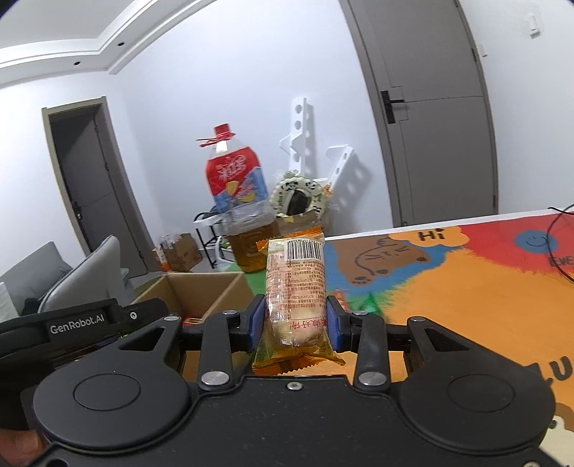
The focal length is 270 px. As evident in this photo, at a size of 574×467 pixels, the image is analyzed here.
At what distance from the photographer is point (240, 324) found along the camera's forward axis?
0.323 feet

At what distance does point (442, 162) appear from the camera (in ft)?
5.24

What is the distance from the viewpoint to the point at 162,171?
2328 millimetres

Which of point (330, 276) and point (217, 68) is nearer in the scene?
point (330, 276)

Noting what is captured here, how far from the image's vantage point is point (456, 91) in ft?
4.44

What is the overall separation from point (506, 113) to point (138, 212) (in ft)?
10.56

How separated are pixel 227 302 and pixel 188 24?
8.085ft

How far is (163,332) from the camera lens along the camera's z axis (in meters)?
0.08

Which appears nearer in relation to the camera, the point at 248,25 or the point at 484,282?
the point at 484,282

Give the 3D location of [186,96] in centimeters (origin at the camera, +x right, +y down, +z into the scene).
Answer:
(-91.9, -119.8, 192.8)

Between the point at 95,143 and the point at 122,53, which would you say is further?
the point at 95,143

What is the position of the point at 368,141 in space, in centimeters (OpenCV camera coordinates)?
(51.0, -65.5, 171.3)

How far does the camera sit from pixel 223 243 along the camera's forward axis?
194.3 centimetres

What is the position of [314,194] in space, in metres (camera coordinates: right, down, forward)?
(0.124, -0.266, 1.673)

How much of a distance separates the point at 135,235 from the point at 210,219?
109.8 centimetres

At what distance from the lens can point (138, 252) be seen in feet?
8.59

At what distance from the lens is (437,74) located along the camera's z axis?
1349mm

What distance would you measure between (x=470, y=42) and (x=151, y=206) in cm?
320.5

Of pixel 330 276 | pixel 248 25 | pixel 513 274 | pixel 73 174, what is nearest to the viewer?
pixel 513 274

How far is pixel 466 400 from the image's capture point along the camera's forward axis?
0.04 m

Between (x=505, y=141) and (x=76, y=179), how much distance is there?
3943 mm

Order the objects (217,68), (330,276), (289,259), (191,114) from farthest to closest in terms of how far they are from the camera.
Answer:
(191,114) > (217,68) > (330,276) > (289,259)

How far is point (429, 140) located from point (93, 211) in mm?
3327
